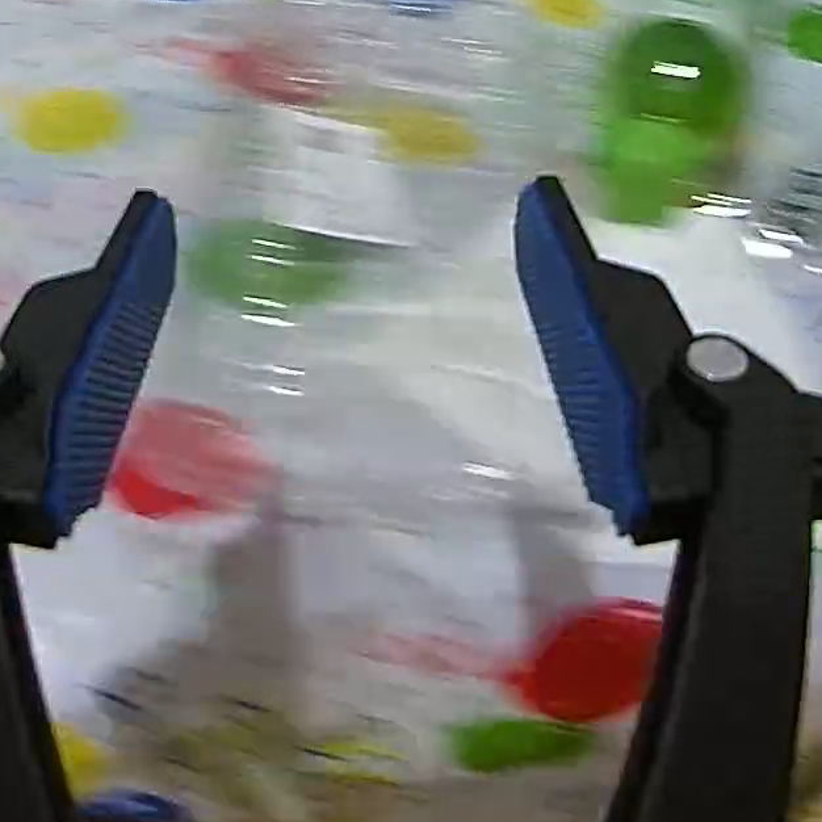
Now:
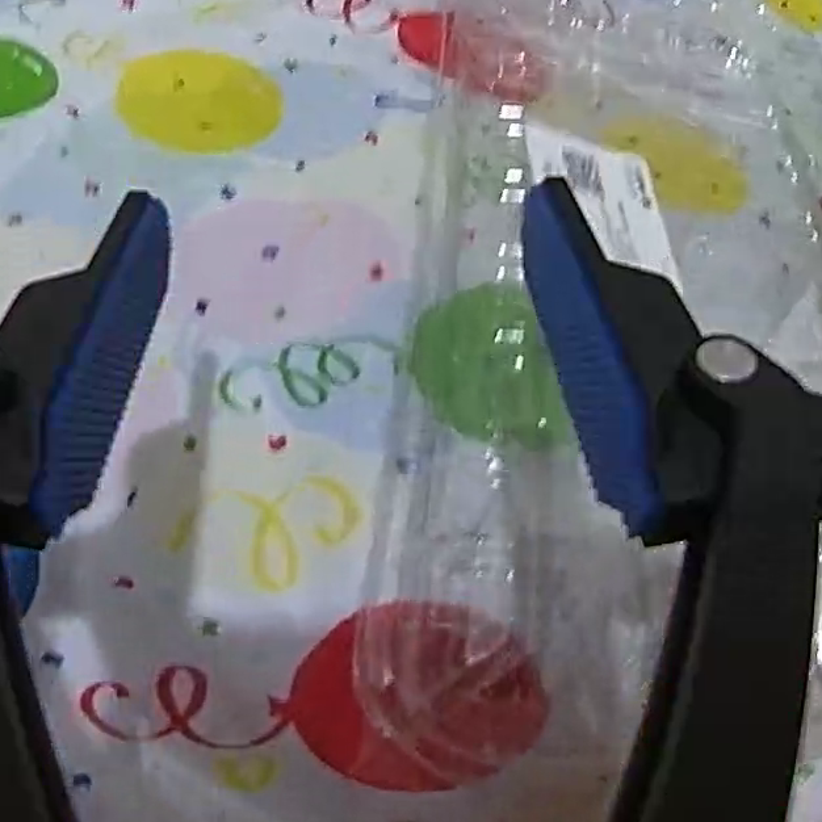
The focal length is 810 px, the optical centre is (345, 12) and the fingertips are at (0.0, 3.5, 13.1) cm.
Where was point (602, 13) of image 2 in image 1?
[381, 36]
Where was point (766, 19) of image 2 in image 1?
[531, 22]
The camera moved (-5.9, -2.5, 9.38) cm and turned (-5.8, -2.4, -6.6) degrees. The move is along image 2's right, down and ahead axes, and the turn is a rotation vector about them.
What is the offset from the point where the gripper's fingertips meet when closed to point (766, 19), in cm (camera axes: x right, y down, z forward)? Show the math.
Same point in image 1: (531, 22)
Lens distortion: too large to triangulate
Depth by eye ≈ 30.0 cm
Right of the camera ≈ 17.2 cm
Down from the camera ≈ 0.3 cm
Offset = (right, down, depth) - fingertips = (17.2, 0.3, 30.0) - (0.0, 3.5, 13.1) = (17.2, -3.2, 16.9) cm
If I closed now, would that point be between the fingertips? no
